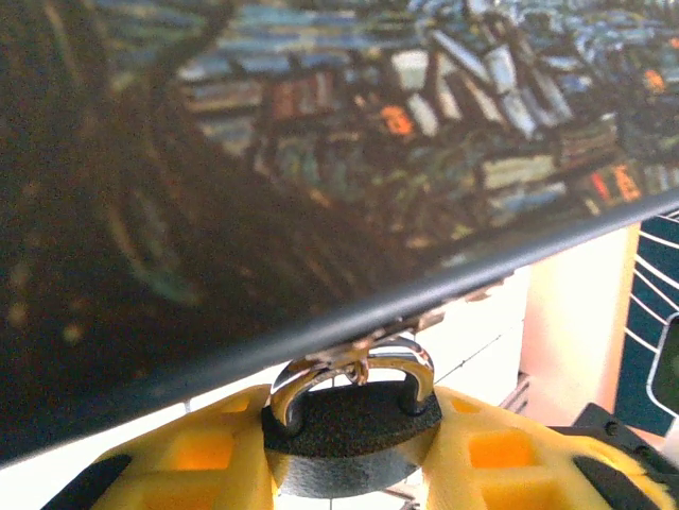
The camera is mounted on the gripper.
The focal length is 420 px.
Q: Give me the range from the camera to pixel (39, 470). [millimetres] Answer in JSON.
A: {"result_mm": 146}
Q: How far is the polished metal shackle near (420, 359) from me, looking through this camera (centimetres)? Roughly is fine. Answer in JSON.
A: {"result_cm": 7}
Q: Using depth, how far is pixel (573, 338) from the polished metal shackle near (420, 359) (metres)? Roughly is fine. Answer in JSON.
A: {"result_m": 0.61}
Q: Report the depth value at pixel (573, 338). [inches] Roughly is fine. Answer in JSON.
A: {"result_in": 23}
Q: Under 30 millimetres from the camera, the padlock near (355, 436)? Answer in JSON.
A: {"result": false}
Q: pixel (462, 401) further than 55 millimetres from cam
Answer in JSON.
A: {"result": true}
